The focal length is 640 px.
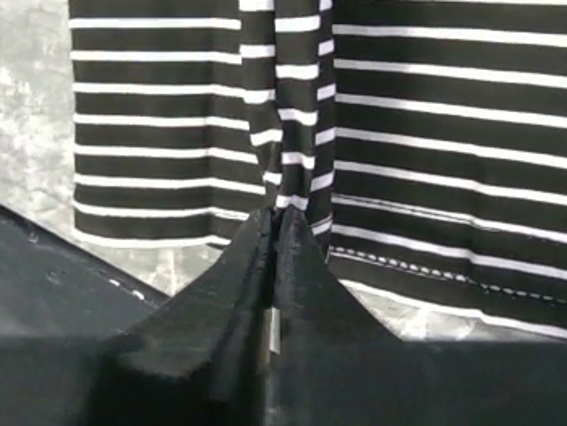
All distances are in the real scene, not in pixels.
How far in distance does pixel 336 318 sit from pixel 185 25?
130 millimetres

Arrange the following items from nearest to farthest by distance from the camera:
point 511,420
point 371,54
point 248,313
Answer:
point 511,420
point 248,313
point 371,54

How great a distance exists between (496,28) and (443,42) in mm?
13

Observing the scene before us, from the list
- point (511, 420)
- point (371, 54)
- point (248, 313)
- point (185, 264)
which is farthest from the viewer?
point (185, 264)

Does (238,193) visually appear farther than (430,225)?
Yes

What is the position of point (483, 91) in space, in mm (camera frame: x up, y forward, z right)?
(30, 156, 50)

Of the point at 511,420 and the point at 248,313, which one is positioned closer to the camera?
the point at 511,420

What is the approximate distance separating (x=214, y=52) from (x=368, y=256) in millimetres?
75

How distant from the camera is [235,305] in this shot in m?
0.092

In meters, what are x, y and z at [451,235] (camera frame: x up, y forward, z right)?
(-0.006, 0.170, 0.045)

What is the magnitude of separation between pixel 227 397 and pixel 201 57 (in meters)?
0.150

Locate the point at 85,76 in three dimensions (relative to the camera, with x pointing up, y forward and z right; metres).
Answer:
(0.046, 0.211, -0.066)

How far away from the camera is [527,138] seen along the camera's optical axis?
6.09 inches

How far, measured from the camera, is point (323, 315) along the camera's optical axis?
0.088 meters

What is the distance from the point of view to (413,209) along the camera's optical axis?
0.567 feet

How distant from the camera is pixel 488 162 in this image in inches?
6.32

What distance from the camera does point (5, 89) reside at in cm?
23.9

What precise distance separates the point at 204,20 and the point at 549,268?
4.66 inches

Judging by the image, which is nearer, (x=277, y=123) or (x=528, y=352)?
(x=528, y=352)

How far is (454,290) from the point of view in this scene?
0.569 ft

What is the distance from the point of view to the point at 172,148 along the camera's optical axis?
0.202 metres

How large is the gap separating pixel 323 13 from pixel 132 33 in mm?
71

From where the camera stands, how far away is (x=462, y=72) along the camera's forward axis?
0.512ft
